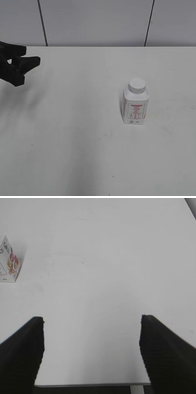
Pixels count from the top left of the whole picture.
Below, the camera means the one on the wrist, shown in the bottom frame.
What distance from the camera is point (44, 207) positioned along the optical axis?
61.5 cm

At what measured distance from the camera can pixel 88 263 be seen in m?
0.47

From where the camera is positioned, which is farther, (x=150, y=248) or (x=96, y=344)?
(x=150, y=248)

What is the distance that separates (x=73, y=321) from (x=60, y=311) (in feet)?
0.12

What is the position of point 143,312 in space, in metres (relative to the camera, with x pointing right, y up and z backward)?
(0.089, -0.033, -0.396)

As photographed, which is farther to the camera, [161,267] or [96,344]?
[161,267]

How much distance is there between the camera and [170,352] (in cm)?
8.3

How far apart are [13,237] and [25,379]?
525mm

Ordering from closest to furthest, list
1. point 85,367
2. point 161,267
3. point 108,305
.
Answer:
1. point 85,367
2. point 108,305
3. point 161,267

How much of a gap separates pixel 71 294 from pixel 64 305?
3.1 cm

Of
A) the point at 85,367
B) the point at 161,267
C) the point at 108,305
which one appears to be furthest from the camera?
the point at 161,267

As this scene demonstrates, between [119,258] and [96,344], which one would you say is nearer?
[96,344]

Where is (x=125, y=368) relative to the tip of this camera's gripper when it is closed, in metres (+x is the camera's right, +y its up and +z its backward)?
(0.048, -0.098, -0.215)

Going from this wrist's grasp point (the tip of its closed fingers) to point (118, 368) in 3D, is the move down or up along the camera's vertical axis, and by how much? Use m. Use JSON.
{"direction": "down", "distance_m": 0.099}

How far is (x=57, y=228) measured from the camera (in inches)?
21.83

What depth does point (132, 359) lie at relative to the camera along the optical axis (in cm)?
34.5

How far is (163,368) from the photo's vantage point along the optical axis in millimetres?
91

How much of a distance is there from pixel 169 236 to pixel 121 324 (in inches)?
11.45

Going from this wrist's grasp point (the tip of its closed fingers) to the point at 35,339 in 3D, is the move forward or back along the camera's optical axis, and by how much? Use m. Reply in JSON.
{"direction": "back", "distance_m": 0.018}

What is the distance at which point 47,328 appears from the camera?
379 millimetres

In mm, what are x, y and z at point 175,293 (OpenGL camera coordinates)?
(160, 5, -420)

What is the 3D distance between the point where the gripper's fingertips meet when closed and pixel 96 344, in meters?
0.25

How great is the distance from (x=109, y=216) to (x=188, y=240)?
22.8 cm

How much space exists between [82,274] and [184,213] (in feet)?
1.20

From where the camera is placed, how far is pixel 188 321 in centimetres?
38.4

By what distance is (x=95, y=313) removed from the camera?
397 millimetres

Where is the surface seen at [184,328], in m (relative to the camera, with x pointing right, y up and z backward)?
(0.159, -0.059, -0.376)
